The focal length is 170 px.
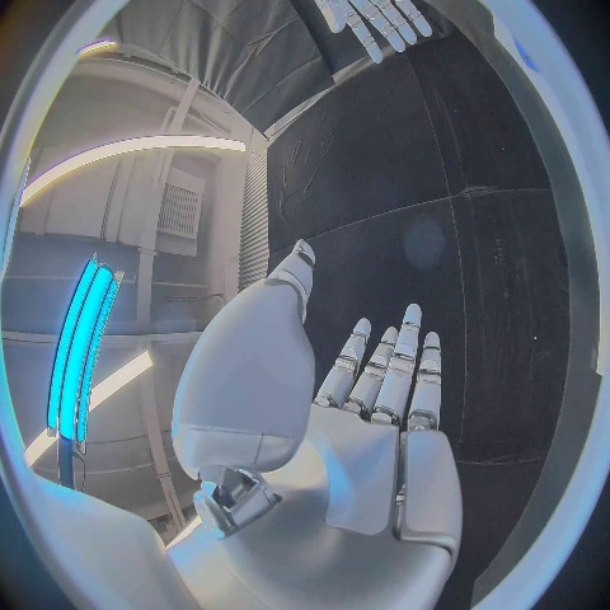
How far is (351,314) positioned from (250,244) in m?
1.07

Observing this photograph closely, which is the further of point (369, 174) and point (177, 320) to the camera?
point (177, 320)

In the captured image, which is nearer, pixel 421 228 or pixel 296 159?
pixel 421 228

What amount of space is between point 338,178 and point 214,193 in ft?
5.73

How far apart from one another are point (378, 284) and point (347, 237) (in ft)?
0.73

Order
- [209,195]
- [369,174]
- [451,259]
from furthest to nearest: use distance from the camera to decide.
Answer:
[209,195] → [369,174] → [451,259]

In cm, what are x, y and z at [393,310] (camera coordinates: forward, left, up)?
(58.9, -31.8, -0.8)

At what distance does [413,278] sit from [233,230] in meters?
1.77

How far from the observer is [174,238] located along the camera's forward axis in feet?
4.84

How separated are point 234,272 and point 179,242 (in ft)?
2.33

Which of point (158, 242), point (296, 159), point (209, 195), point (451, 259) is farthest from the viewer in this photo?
point (209, 195)

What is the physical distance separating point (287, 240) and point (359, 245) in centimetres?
49.3

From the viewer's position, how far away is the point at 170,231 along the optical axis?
1.43m

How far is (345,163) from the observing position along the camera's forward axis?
71.7 cm

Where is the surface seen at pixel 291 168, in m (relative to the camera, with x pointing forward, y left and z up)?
(0.977, 0.103, 0.729)

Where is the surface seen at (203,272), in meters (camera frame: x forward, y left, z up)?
(1.723, 1.171, 0.321)

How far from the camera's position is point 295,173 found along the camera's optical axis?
95.6 cm

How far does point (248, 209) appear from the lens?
4.724 ft

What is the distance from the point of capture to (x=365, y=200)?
66.6cm

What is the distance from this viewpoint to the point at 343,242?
2.435 feet

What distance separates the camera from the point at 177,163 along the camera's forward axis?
136.0cm

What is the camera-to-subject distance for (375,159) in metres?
0.61

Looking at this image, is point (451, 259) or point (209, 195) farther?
point (209, 195)
